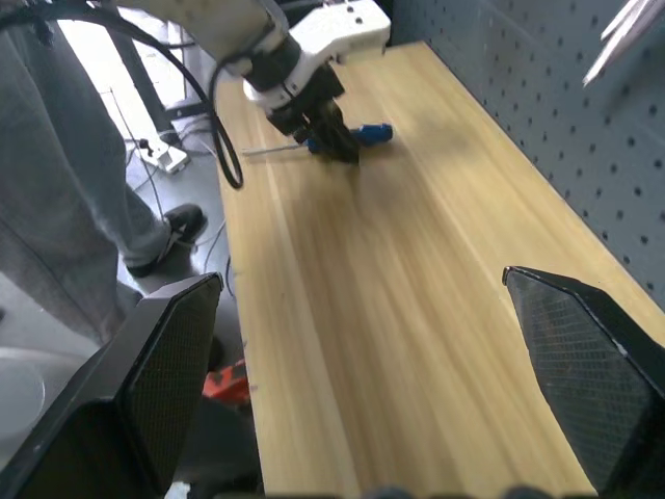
Input: Which is the more faraway one, the point at [490, 327] or the point at [294, 201]?
Output: point at [294, 201]
Input: i need the depth for the point at [111, 297]
[mm] Just the number.
Output: 851
Input: does the point at [419, 29] exceed 340 mm in distance from the camera
Output: Yes
Input: Okay, the point at [535, 97] versus the point at [595, 106]: which one's closer to the camera?
Output: point at [595, 106]
Input: distance the point at [273, 178] and the point at [294, 201]
[mm] Just the number.
Output: 40
Input: What's the range from the camera to the point at [273, 178]? [mm] Just the number.
Output: 399
Input: how far between the point at [111, 297] and the point at [419, 29]
[mm] Just the number.
Output: 763
